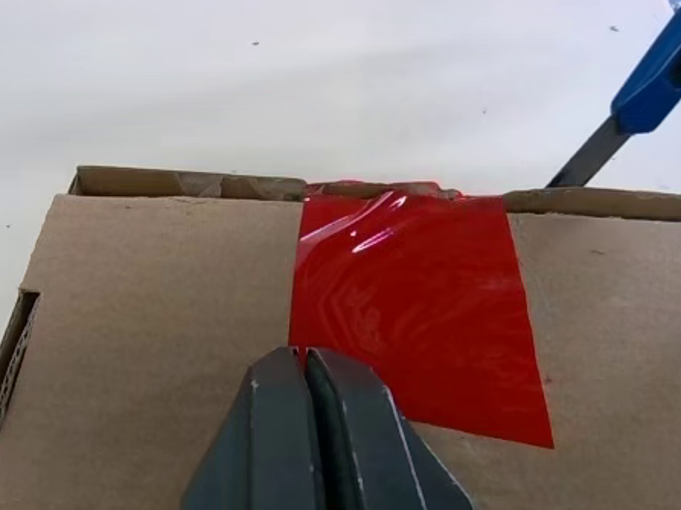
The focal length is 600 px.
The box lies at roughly 4 inches from the camera.
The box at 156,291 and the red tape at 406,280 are 2 inches apart.
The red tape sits 5 inches from the camera.
